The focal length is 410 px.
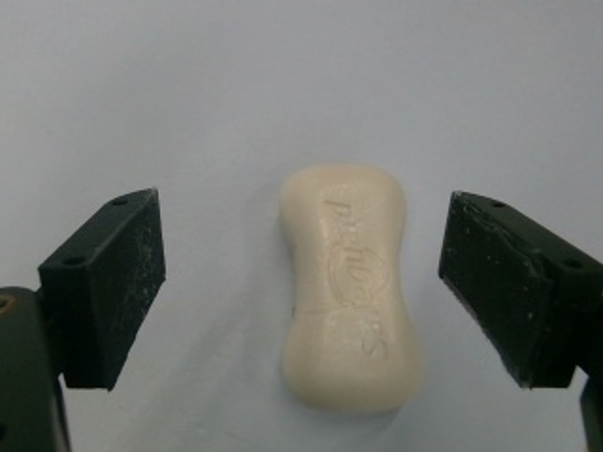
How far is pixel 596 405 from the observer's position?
7.0 centimetres

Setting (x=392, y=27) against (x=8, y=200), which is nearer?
(x=8, y=200)

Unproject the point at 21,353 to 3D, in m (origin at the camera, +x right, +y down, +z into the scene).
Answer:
(-0.041, 0.019, 0.057)

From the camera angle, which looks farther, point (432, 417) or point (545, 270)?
point (432, 417)

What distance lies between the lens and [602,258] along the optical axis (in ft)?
0.63

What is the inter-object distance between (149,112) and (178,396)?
0.419ft

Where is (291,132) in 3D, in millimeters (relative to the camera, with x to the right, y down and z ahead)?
(-5, -44, 193)

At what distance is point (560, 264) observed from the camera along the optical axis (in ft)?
0.25

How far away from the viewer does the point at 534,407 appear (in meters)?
0.17

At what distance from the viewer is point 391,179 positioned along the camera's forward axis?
162 millimetres

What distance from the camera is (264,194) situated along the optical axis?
184 mm

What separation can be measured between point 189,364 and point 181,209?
0.07m

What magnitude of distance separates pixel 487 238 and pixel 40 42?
220 mm

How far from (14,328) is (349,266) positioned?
0.10m

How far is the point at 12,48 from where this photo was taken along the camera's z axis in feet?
0.63

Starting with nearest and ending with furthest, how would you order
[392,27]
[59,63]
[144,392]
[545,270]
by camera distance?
[545,270] < [144,392] < [59,63] < [392,27]

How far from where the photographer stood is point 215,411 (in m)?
0.16

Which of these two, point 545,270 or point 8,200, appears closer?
point 545,270

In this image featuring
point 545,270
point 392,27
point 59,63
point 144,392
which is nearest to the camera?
point 545,270

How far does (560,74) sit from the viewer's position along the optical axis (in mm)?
215

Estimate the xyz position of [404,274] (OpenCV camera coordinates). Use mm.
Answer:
(45, 21, 182)

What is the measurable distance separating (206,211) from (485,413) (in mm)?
143

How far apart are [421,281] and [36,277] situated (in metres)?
0.16
